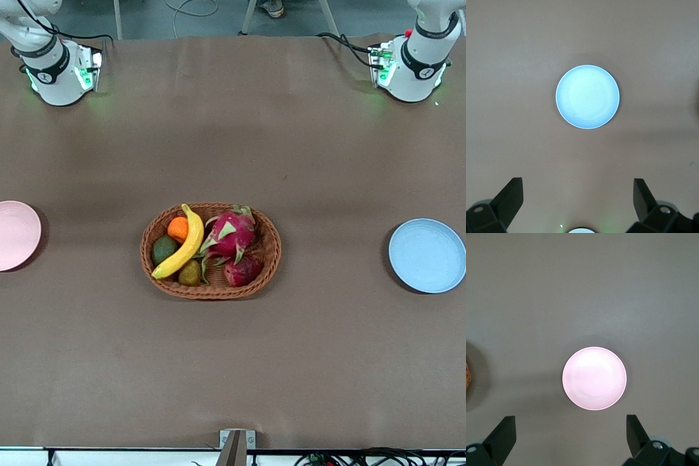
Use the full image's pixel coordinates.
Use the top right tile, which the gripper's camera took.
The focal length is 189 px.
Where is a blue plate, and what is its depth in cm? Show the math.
Position in the image: (587, 96)
Edges: (555, 97), (620, 97)
Span in pixels = 620 − 555 = 65 px
Physical span ≈ 20.1 cm
Distance from the camera = focal length × physical span ÷ span in pixels = 189 × 20.1 ÷ 65 = 58.4 cm
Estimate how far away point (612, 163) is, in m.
0.649
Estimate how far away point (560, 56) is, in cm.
58.9
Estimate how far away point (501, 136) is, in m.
0.646
